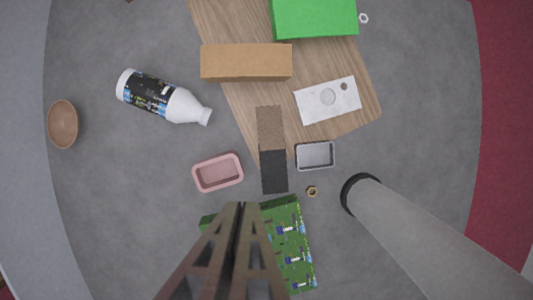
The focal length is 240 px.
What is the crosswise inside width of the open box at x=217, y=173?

0.038 meters

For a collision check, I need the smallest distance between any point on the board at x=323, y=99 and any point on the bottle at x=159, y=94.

0.136 meters

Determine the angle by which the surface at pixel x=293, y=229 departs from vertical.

90 deg

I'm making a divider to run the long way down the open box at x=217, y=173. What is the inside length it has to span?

0.068 meters

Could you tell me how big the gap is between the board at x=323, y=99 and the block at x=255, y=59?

0.022 meters

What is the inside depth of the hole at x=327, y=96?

0.010 meters

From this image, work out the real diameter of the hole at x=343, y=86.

0.014 meters

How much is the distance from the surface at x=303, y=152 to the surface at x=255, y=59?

0.185 meters

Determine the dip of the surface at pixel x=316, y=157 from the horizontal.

0 deg

